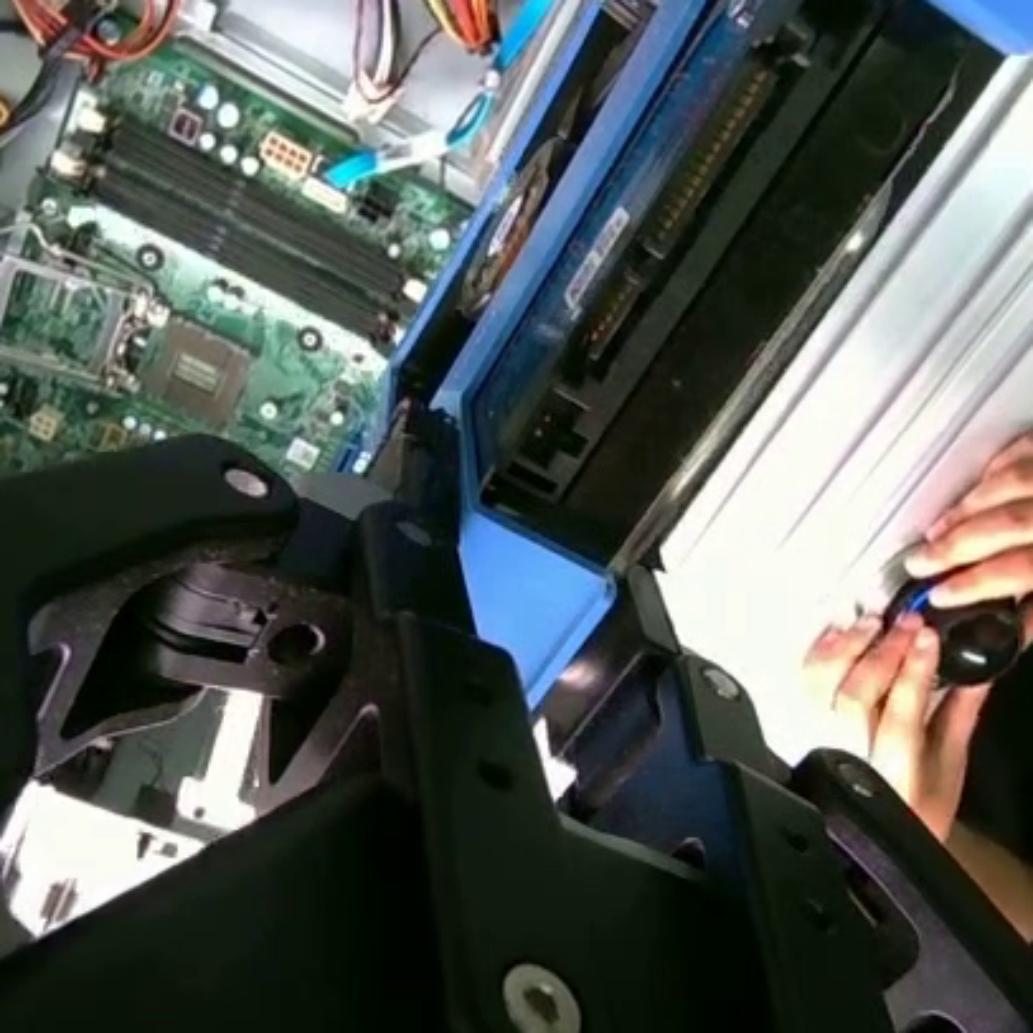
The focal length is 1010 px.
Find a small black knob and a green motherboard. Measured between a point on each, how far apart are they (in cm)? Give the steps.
Small black knob: at (983, 638), depth ~ 48.4 cm
Green motherboard: at (138, 321), depth ~ 43.4 cm
Difference in the image plane ~ 41.7 cm
Depth difference = 48.4 - 43.4 = 5.0 cm
Straight-line distance = sqrt(difference in the image plane**2 + depth difference**2) = sqrt(41.7**2 + 5.0**2) = 42.0 cm
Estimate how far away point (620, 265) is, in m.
0.13
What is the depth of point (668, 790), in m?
0.11
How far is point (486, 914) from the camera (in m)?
0.07
